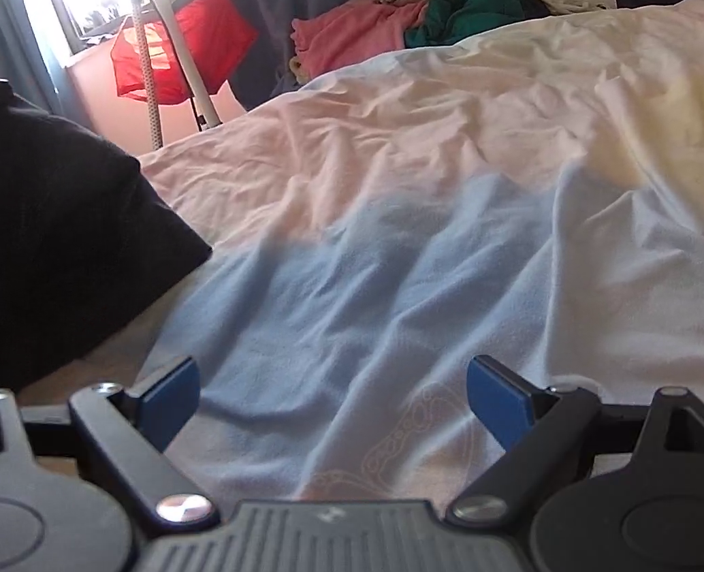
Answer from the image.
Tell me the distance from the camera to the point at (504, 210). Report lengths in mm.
around 337 millimeters
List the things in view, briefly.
Bed with sheet, black fabric item, red item, pink and green cloths, curtain, gripper
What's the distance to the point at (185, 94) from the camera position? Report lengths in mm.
around 1317 millimeters
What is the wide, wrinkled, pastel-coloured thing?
A bedsheet
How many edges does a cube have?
12 edges
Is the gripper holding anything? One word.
No
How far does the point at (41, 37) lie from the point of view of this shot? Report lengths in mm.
around 1517 millimeters
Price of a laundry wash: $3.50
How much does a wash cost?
$3.50
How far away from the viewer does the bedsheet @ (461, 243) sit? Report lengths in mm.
around 324 millimeters
